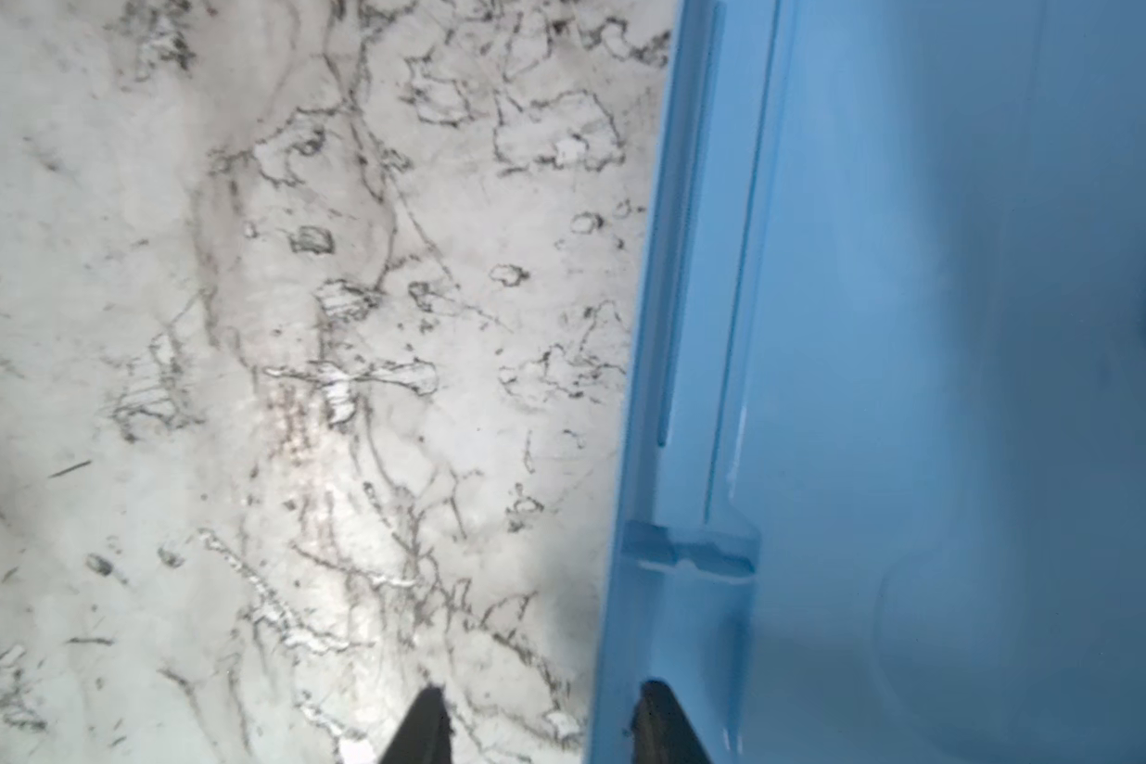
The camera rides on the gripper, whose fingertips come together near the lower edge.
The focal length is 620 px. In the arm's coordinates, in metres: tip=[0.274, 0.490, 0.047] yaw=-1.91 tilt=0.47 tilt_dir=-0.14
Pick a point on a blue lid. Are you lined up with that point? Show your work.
Blue lid: pixel (1029, 588)
Going straight down, the gripper lands at: (537, 644)
Gap right in the image ≈ 0.085 m
Gap up in the image ≈ 0.015 m
Image right, in the arm's axes = (cos(yaw), sin(yaw)) = (cos(-1.91), sin(-1.91)) = (-0.333, -0.943)
Image up, in the arm's axes = (-sin(yaw), cos(yaw)) = (0.943, -0.333)
Move = gap right * image right + gap up * image up = 0.085 * (-0.333, -0.943) + 0.015 * (0.943, -0.333) = (-0.014, -0.085) m
New position = tip + move = (0.274, 0.490) + (-0.014, -0.085) = (0.260, 0.405) m
Length of the move = sqrt((-0.014)^2 + (-0.085)^2) = 0.086 m
Lined up (within 0.02 m)? 0.086 >= 0.02, so no
